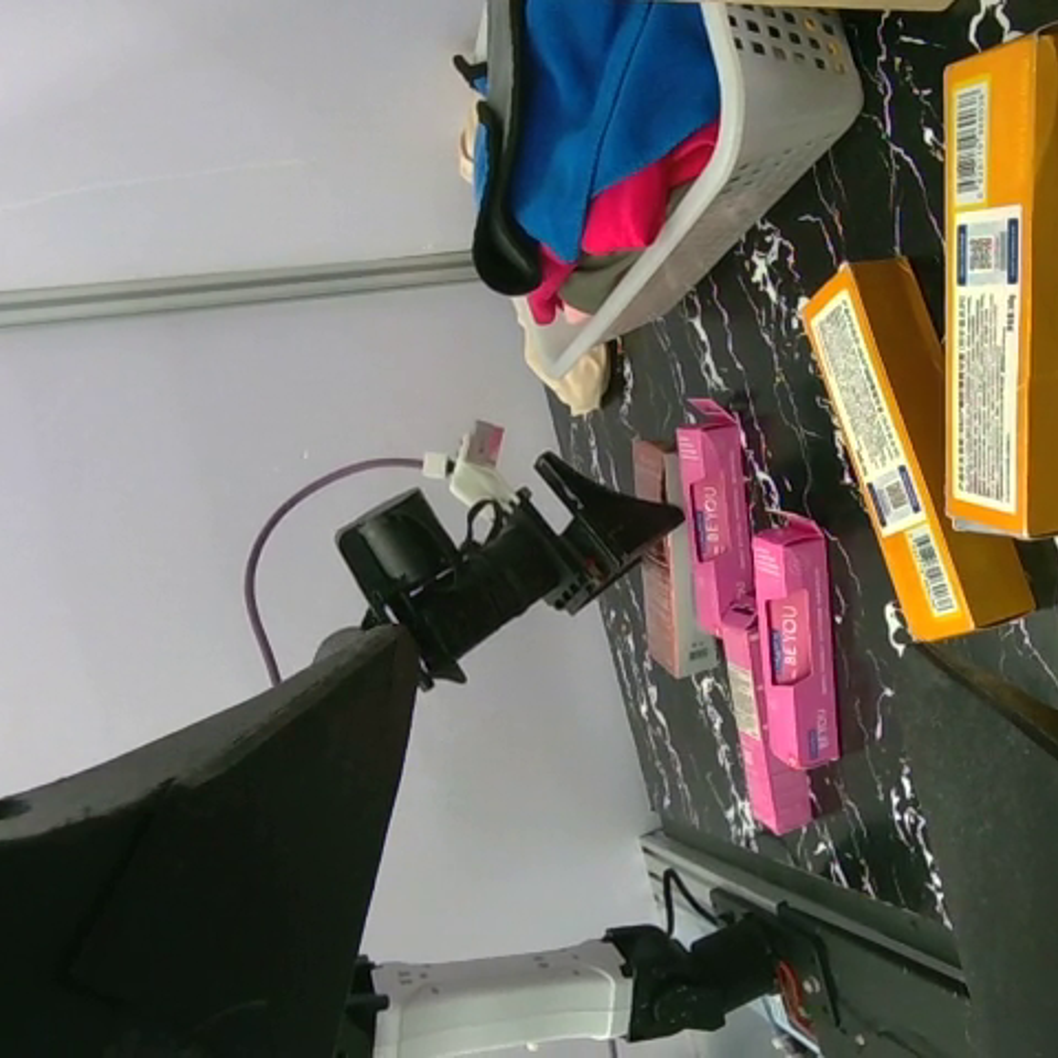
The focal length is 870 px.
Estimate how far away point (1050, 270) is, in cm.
32.2
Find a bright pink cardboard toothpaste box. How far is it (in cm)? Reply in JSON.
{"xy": [776, 792], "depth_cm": 62.9}
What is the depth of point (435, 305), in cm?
104.0
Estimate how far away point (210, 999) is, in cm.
8.2
